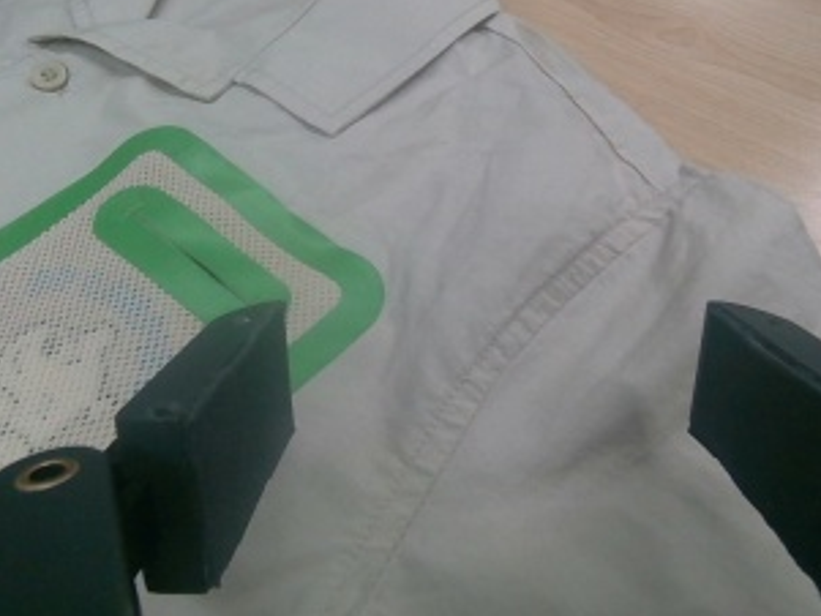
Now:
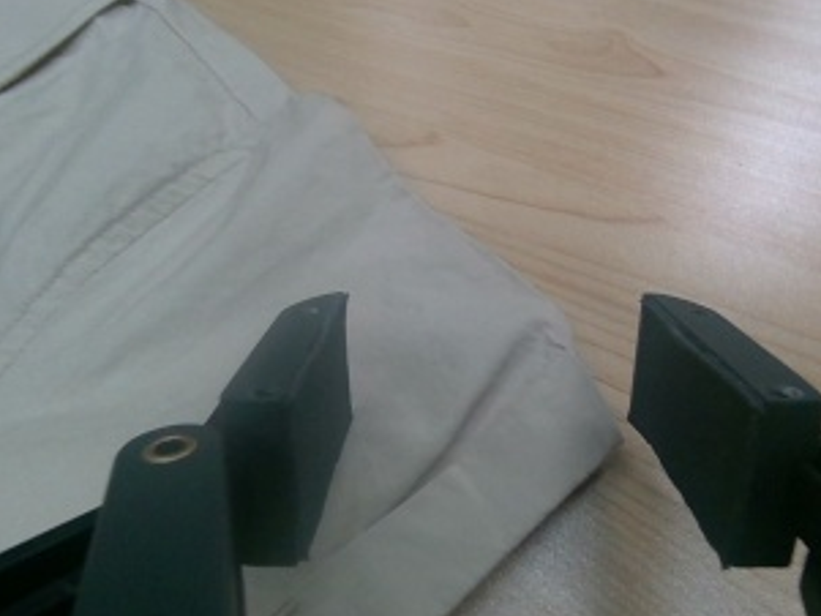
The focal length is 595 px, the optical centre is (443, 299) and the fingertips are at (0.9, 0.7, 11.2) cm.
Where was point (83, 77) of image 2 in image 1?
[460, 110]
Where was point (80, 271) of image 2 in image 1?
[513, 341]
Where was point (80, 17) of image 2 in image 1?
[442, 41]
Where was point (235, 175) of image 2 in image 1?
[644, 250]
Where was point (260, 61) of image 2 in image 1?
[638, 117]
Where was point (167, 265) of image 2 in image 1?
[595, 348]
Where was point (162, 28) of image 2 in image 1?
[532, 67]
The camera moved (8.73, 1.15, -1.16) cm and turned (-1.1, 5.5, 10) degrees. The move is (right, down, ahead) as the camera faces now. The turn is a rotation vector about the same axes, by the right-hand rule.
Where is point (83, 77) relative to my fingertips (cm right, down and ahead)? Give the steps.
Match in image 1: (460, 110)
Lens distortion: small
With the camera's turn undone = (460, 110) rotated by (1.1, -5.5, -10) degrees = (369, 101)
Disparity in x = 369 − 83 = 286 px
Pixels from centre = 369 − 443 = -74 px
Depth = (focal length × move right − pixels from centre × move ahead) ÷ disparity = (595 × 8.73 − (-74) × (-1.16)) ÷ 286 = (5194.35 − 85.84) ÷ 286 = 5108.51 ÷ 286 = 17.9 cm
Right of the camera = (x − centre x) × depth ÷ focal length = (83 − 443) × 17.9 ÷ 595 = -10.8 cm
Down from the camera = (y − centre y) × depth ÷ focal length = (77 − 299) × 17.9 ÷ 595 = -6.7 cm
From the fingertips = (right, down, depth) − fingertips = (-10.8, -6.7, 17.9) − (0.9, 0.7, 11.2) = (-11.7, -7.4, 6.7) cm
If I closed now, would that point be between the fingertips? no
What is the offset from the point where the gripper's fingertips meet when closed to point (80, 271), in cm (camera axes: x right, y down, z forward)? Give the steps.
Match in image 1: (513, 341)
Lens distortion: small
With the camera's turn undone = (513, 341) rotated by (1.1, -5.5, -10) degrees = (461, 322)
Disparity in x = 461 − 80 = 381 px
Pixels from centre = 461 − 443 = 18 px
Depth = (focal length × move right − pixels from centre × move ahead) ÷ disparity = (595 × 8.73 − 18 × (-1.16)) ÷ 381 = (5194.35 − (-20.88)) ÷ 381 = 5215.23 ÷ 381 = 13.7 cm
Right of the camera = (x − centre x) × depth ÷ focal length = (80 − 443) × 13.7 ÷ 595 = -8.4 cm
Down from the camera = (y − centre y) × depth ÷ focal length = (271 − 299) × 13.7 ÷ 595 = -0.6 cm
From the fingertips = (right, down, depth) − fingertips = (-8.4, -0.6, 13.7) − (0.9, 0.7, 11.2) = (-9.3, -1.3, 2.5) cm
If I closed now, would that point be between the fingertips? no
